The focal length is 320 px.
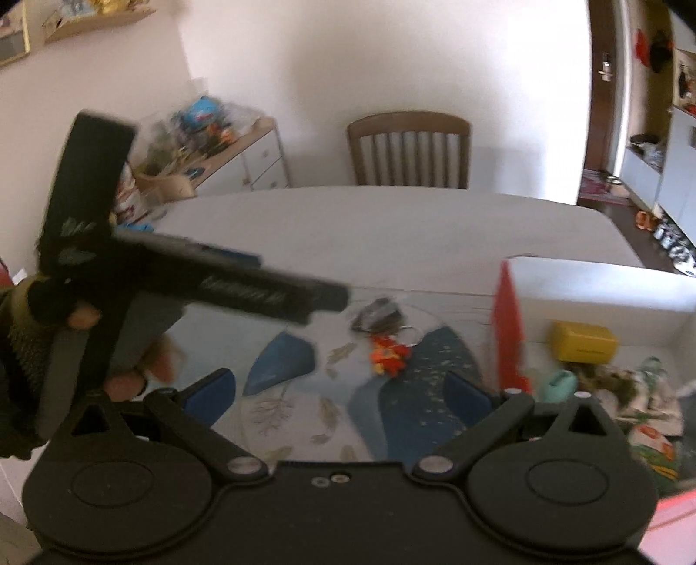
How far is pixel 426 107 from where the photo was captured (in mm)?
1034

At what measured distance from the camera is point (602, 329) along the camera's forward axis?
25.5 centimetres

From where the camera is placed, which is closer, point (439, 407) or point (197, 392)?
point (197, 392)

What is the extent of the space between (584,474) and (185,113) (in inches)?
57.75

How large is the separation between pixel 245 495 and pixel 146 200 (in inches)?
34.54

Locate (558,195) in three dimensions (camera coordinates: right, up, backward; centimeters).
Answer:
(92.6, 43.4, -110.9)

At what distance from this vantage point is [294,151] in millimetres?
1280

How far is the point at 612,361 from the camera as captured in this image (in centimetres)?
25.9

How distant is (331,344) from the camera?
1.167 feet

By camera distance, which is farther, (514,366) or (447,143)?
(447,143)

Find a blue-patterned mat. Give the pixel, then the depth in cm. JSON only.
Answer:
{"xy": [400, 391], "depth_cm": 29.9}

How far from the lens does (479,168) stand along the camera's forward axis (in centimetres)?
114.7

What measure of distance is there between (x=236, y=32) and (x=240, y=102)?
1.068 feet

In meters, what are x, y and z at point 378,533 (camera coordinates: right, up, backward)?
(0.006, -0.036, -0.040)

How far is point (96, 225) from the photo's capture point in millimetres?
110

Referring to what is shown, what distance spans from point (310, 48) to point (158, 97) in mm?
619

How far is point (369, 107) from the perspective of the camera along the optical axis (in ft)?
3.569
